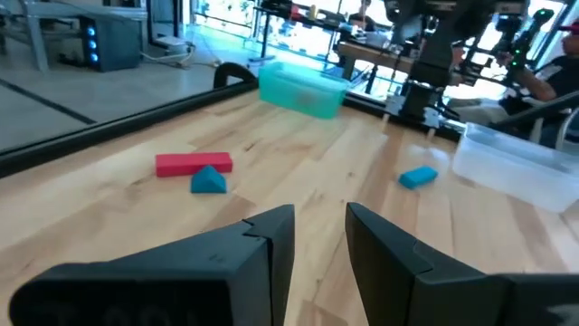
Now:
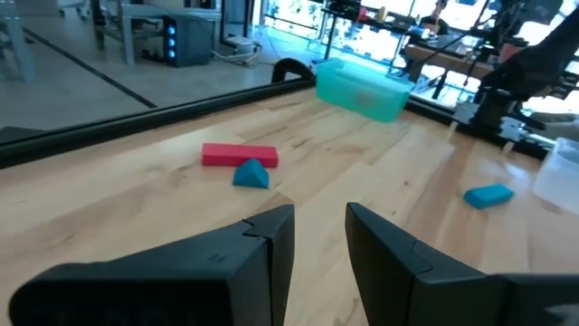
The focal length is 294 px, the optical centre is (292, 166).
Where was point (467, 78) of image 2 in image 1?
[394, 71]
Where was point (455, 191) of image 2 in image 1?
[391, 176]
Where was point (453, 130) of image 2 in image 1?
[386, 122]
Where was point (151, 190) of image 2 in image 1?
[108, 208]
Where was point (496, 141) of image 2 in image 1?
[421, 129]
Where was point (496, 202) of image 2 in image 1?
[424, 182]
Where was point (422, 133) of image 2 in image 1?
[360, 126]
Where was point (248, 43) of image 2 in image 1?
[180, 43]
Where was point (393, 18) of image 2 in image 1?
[324, 15]
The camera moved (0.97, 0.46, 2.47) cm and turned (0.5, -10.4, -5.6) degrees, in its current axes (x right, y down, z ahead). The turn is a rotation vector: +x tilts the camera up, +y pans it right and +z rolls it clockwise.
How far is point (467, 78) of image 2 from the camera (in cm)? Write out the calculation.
Match in image 1: (394, 71)
Lens distortion: small
Corrected for the turn = (394, 71) rotated by (-0.5, 10.4, 5.6) degrees = (468, 80)
Shift in y = 80 - 78 = 2 px, too small to triangulate
Depth by eye: about 165.0 cm
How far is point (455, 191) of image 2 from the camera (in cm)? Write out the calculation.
Match in image 1: (391, 176)
Lens distortion: small
Corrected for the turn = (391, 176) rotated by (-0.5, 10.4, 5.6) degrees = (453, 193)
Shift in x = 453 - 455 = -2 px, too small to triangulate
Depth by eye: about 40.2 cm
